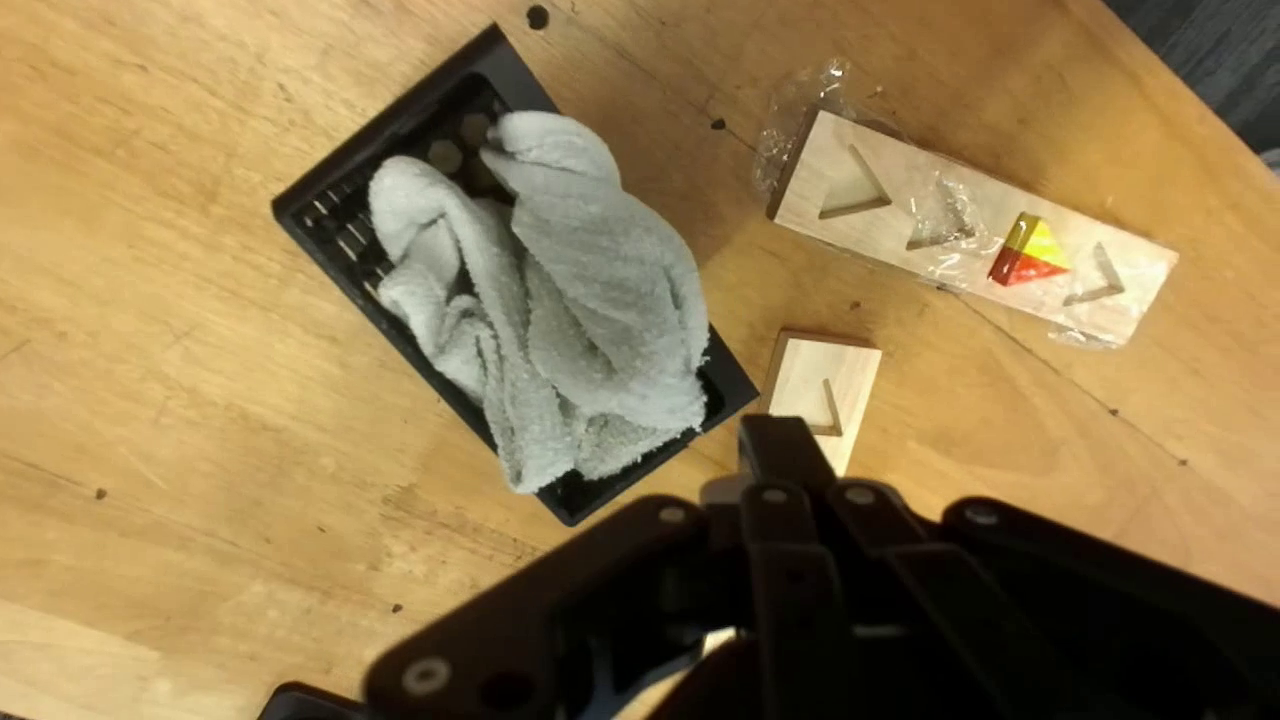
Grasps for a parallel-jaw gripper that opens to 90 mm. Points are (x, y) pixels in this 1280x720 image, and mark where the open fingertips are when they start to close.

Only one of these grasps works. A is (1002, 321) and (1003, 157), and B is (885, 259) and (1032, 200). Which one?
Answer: A

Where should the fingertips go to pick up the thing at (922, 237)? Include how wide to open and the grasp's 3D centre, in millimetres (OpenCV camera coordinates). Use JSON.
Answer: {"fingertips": [[939, 308], [1015, 160]], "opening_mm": 79, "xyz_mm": [167, -64, 368]}

